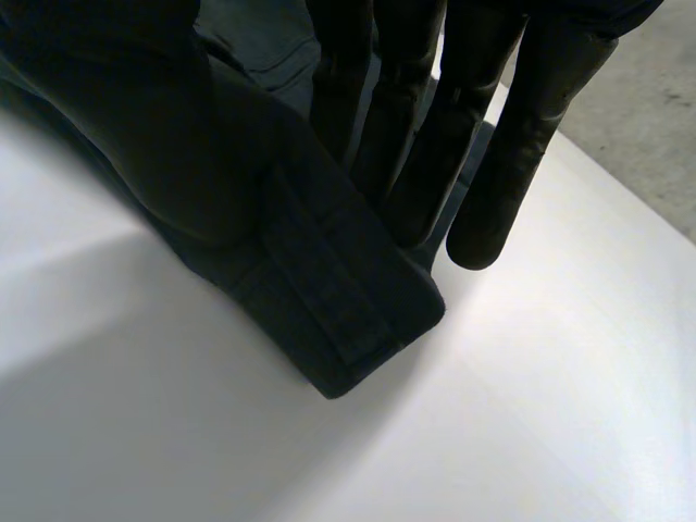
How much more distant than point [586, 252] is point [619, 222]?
roughly 73 millimetres
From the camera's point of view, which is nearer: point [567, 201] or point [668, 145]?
point [567, 201]
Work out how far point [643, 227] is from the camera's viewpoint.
roughly 502 millimetres
